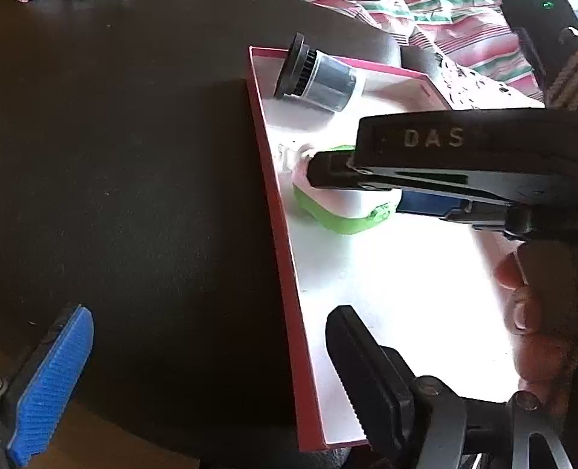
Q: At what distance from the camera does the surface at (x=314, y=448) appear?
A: Around 5.3 inches
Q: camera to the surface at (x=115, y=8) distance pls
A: Around 14.2 inches
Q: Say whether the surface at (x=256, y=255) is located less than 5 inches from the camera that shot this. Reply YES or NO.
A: NO
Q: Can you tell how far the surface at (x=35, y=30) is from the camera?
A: Around 12.0 inches
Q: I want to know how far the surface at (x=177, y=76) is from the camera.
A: Around 11.7 inches
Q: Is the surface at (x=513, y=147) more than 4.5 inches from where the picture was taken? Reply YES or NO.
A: NO
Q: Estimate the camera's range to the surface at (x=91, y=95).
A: Around 10.2 inches
